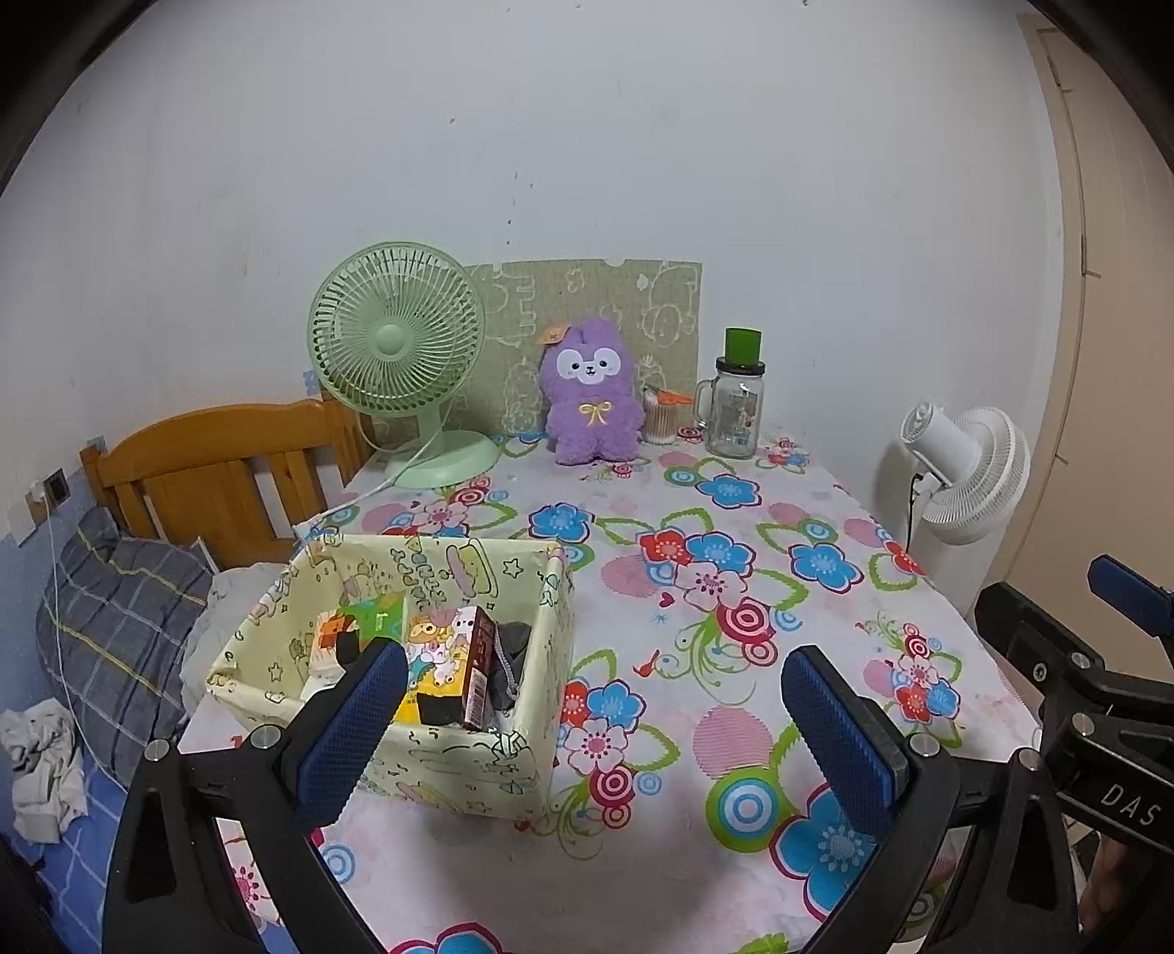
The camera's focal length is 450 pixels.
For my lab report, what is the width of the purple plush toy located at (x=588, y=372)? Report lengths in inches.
4.9 inches
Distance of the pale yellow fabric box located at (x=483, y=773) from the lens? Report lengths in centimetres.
18.0 centimetres
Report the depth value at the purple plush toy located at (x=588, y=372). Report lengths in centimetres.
61.4 centimetres
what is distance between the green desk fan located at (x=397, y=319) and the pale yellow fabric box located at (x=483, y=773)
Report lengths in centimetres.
45.1 centimetres
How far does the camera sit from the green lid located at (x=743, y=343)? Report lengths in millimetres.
571 millimetres
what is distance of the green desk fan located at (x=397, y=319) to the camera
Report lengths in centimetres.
43.5 centimetres
